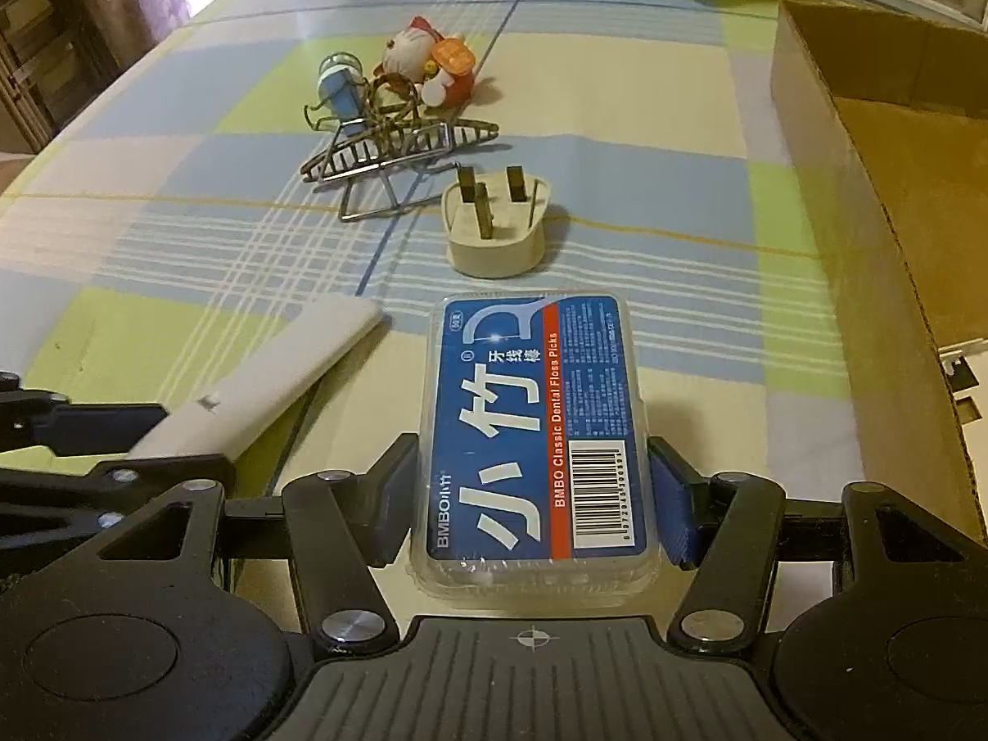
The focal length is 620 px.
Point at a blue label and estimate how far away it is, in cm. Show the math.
Position in the image: (535, 446)
Endpoints: (434, 428), (634, 428)
Span in the image = 634 − 434 = 200 px
True span ≈ 4.3 cm
Distance from the camera = focal length × true span / span in the image = 620 × 4.3 / 200 = 13.3 cm
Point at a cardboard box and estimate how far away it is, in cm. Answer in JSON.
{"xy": [963, 214], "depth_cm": 26.6}
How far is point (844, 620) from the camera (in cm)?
5.4
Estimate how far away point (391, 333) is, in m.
0.247
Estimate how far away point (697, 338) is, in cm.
23.3
